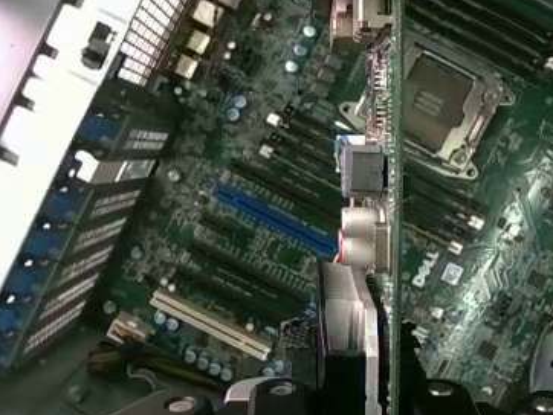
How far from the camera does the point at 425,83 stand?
39.1 centimetres

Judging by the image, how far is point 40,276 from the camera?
30.7 cm

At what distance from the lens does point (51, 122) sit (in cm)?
26.0

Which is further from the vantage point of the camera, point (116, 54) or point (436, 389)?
point (116, 54)

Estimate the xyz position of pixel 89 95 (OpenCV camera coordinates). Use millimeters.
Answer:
(-79, -48, 257)

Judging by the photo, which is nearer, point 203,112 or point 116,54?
point 116,54

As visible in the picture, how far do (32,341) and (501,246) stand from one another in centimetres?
29.3

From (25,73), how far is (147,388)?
23.0 cm

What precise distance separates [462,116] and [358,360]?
30.7 centimetres

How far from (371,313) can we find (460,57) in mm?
308

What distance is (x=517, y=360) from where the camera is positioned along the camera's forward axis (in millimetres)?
406

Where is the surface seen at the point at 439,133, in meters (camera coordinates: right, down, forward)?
(0.108, -0.049, 0.393)

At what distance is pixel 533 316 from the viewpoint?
0.40 m

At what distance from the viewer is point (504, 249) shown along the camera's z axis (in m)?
0.40

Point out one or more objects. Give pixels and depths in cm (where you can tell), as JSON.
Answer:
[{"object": "gpu", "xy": [373, 182]}, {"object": "processor socket", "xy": [440, 102], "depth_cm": 39.1}, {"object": "motherboard", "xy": [529, 211], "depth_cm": 39.6}]

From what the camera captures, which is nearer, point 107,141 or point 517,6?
point 107,141

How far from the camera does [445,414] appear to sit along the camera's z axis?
104 millimetres

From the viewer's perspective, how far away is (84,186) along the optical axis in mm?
303
